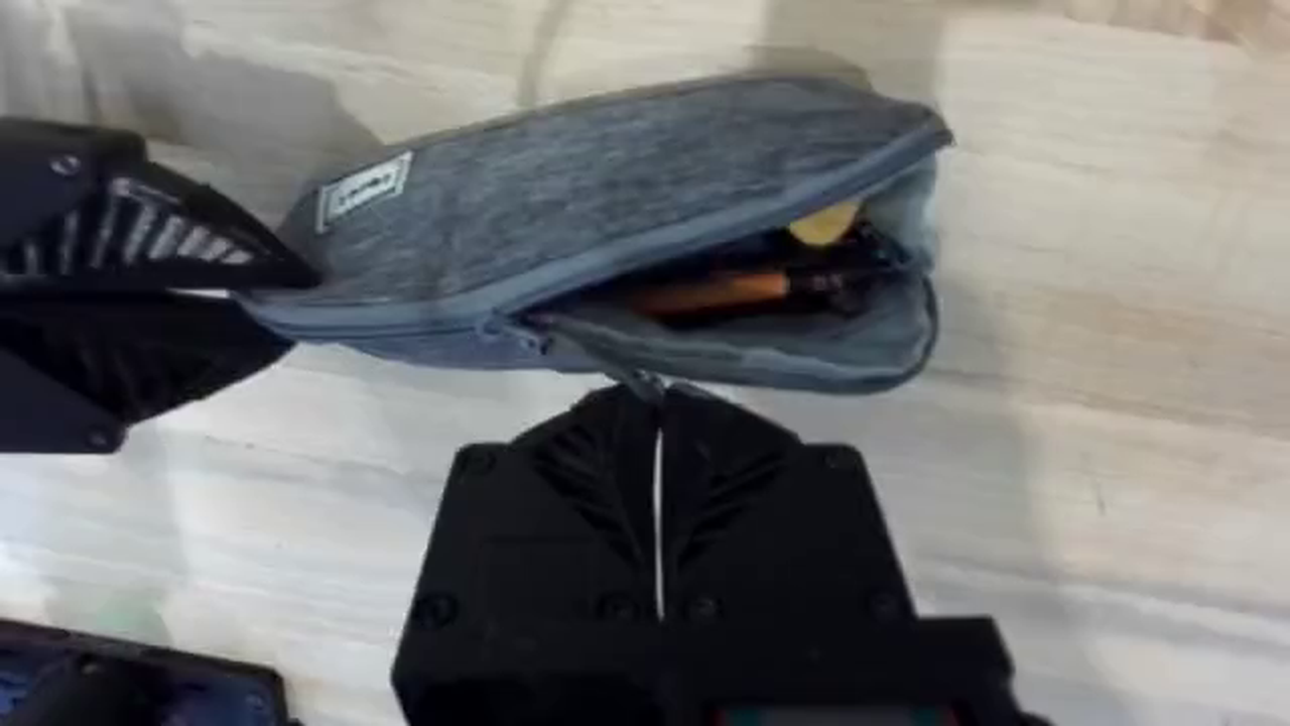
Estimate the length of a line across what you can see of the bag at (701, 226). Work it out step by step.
Actual span ≈ 21.7 cm
Edges: (301, 201), (931, 241)
Span in pixels = √((931 - 301)² + (241 - 201)²) = 631 px
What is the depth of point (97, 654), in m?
0.408
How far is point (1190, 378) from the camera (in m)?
0.289
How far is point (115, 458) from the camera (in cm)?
36.1
